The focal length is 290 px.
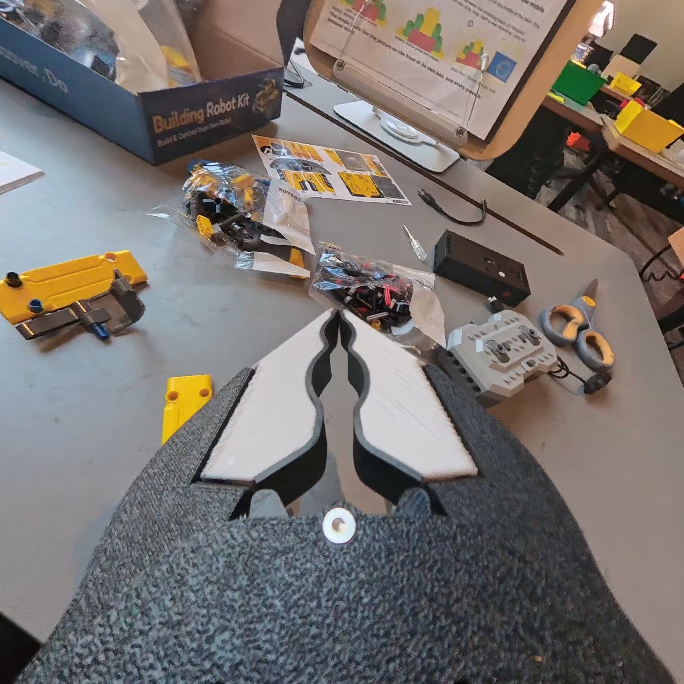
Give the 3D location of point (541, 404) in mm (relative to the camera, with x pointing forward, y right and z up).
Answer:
(256, 178, -55)

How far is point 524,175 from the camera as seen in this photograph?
4.999 ft

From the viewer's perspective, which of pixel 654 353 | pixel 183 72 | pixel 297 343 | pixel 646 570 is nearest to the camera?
pixel 297 343

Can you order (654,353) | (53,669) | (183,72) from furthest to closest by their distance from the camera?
(654,353)
(183,72)
(53,669)

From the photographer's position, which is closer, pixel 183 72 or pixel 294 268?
pixel 294 268

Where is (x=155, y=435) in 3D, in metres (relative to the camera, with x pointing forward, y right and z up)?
(0.155, -0.100, -0.050)

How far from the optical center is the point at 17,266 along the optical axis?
18.3 centimetres

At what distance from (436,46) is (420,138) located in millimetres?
158

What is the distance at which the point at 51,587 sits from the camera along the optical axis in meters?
0.115

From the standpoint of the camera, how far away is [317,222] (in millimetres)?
308

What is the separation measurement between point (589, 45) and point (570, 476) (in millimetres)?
5269

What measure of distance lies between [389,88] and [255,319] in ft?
1.322

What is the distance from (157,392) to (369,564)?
16.5 centimetres

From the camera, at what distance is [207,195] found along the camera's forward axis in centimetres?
24.7

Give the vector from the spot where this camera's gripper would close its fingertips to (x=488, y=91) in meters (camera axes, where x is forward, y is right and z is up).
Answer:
(0.238, 0.200, 0.326)

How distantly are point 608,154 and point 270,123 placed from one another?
1757 millimetres

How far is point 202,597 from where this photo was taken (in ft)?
0.141

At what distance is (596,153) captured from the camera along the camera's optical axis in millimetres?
1410

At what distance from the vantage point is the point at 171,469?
6.5cm

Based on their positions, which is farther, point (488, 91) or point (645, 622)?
point (488, 91)

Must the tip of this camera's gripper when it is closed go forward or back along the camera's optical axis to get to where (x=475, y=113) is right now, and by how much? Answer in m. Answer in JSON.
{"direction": "forward", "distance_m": 0.245}

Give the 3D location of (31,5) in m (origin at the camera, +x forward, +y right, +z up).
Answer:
(0.269, -0.291, 0.315)

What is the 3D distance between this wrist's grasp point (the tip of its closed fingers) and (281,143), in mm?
350

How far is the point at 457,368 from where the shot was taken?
0.222m

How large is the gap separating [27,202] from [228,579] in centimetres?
30.6

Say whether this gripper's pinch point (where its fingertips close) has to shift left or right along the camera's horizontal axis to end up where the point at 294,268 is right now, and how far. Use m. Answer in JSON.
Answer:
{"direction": "left", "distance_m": 0.039}

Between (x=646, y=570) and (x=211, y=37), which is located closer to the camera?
(x=646, y=570)
